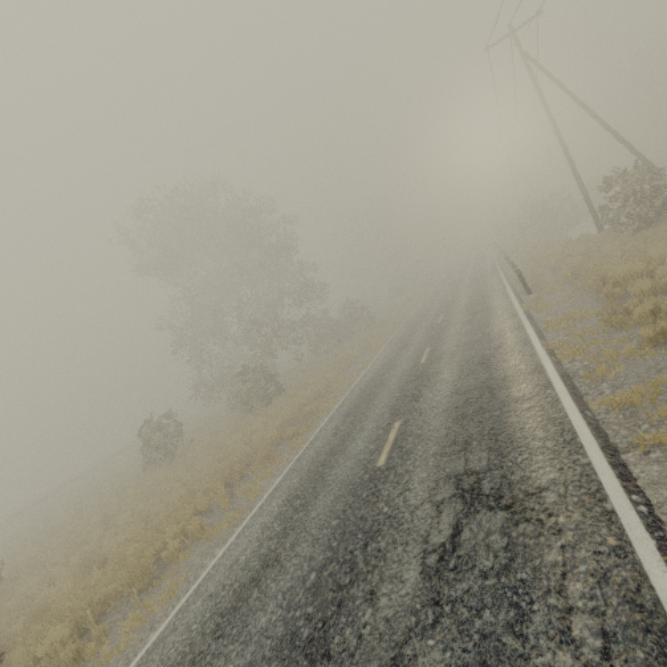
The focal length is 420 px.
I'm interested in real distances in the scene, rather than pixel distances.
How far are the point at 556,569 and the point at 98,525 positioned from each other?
60.5 ft

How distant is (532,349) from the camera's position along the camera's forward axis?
1146cm

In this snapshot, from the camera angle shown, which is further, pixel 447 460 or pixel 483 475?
pixel 447 460

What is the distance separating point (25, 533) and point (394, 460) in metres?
29.2

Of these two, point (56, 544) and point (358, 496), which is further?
point (56, 544)

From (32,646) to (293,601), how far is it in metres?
7.66

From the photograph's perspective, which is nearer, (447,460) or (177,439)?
(447,460)

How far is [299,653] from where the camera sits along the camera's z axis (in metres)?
4.92

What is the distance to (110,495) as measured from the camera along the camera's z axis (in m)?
23.0

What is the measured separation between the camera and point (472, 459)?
7.33 meters

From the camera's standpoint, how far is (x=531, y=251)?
29.9m

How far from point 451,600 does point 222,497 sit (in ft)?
30.7

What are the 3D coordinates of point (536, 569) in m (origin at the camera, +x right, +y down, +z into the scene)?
(2.08, 2.44, 4.58)

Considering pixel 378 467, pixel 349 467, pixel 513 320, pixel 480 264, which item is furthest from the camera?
pixel 480 264

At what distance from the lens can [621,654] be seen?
11.4 ft

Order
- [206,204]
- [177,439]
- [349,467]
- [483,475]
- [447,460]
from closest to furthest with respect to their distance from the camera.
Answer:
[483,475] < [447,460] < [349,467] < [177,439] < [206,204]

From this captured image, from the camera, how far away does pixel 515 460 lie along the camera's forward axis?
6.72 meters

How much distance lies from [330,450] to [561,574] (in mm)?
7555

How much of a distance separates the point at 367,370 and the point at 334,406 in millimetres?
3548

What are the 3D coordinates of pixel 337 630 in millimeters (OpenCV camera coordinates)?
(31, 3448, 4979)

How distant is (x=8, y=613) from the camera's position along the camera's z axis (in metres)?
11.9
